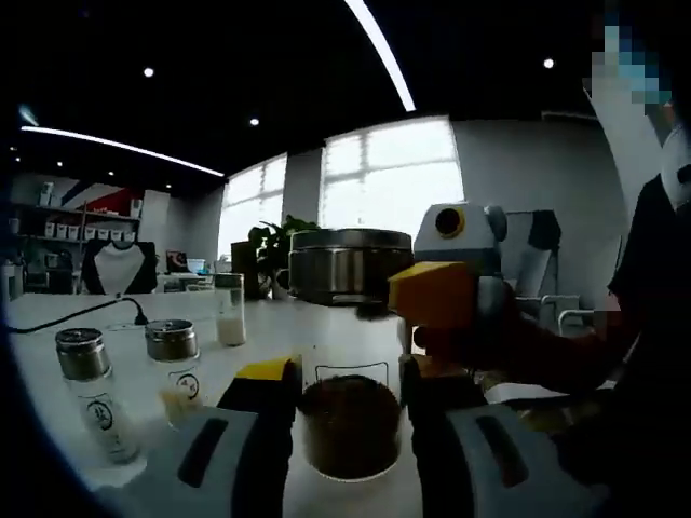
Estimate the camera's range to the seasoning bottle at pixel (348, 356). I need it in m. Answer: 0.082m
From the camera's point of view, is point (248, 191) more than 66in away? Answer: yes
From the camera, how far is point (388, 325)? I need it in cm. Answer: 8.5cm
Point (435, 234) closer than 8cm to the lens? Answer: no
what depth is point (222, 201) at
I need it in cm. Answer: 373.1cm
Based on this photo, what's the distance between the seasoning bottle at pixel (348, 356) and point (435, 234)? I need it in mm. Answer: 130mm
